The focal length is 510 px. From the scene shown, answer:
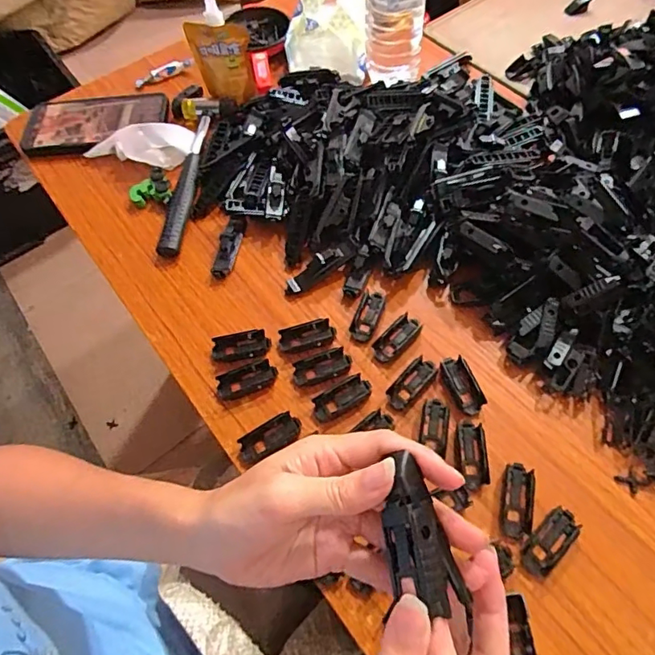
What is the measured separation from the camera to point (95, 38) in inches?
72.52

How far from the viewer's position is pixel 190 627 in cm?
42.1

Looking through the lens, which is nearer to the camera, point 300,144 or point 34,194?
point 300,144

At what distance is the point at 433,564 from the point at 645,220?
1.220 feet

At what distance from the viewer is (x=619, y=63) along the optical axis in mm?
507

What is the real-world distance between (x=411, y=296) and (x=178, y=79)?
441 mm

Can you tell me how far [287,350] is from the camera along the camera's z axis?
0.453 metres

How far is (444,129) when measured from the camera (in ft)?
1.668

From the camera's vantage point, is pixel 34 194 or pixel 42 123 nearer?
pixel 42 123

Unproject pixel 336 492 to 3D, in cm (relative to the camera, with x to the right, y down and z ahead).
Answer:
(0.5, 7.3, 23.8)

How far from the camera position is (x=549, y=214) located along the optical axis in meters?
0.418

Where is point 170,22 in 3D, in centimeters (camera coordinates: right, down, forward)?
(-62.3, -121.6, 197.1)

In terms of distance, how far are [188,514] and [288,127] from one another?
38.0 centimetres

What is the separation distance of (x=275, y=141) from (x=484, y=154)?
221 millimetres

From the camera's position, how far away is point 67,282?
1.297 meters

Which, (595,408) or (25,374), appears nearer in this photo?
(595,408)

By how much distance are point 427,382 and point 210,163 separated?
0.325 m

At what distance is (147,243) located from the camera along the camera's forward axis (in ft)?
1.714

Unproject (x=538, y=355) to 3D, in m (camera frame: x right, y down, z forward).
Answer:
(0.176, 0.022, 0.419)

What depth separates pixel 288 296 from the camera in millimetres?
480

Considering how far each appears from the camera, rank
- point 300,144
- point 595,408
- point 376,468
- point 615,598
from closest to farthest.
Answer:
point 376,468 → point 615,598 → point 595,408 → point 300,144

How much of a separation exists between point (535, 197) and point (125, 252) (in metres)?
0.398

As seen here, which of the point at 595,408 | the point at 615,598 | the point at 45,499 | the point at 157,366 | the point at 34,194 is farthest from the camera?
the point at 34,194
